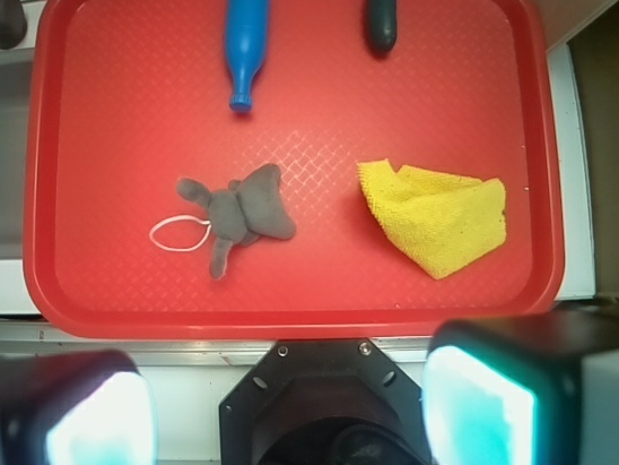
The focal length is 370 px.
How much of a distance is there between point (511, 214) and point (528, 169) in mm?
40

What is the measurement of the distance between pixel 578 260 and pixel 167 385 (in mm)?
343

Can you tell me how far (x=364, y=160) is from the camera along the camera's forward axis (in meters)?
0.290

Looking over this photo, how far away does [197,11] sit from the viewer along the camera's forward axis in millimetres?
296

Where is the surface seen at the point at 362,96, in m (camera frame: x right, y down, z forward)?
(0.041, -0.106, 0.295)

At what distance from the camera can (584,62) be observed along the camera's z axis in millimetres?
294

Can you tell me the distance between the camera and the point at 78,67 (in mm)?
286

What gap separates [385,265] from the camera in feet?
0.933

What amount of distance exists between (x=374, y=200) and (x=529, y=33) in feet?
0.669

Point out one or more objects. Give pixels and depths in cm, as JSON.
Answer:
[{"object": "tray", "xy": [120, 294], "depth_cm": 27.4}, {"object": "dark green capsule", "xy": [381, 9], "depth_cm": 28.0}, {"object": "crumpled yellow cloth", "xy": [437, 214], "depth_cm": 24.3}, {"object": "grey plush toy", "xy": [238, 213], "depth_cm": 25.8}, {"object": "bottle", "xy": [246, 32], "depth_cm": 27.5}]

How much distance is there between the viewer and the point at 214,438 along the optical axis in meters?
0.275

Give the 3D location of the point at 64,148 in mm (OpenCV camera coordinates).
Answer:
(-193, -67, 280)

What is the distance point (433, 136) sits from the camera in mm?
294

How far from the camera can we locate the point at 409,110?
0.970 ft

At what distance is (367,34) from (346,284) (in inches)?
7.87
